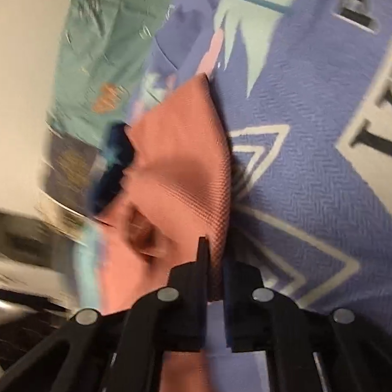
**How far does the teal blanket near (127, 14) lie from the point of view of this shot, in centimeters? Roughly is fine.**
The camera is 78 centimeters from the teal blanket near (127, 14).

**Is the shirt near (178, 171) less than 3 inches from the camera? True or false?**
false

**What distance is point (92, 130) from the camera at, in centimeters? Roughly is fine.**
Around 115 centimeters.

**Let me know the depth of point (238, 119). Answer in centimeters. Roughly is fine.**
It's about 13 centimeters away.

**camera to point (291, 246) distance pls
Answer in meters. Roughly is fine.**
Point (291, 246) sits about 0.09 meters away.

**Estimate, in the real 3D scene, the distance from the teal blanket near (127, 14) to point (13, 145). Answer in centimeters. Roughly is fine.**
About 112 centimeters.

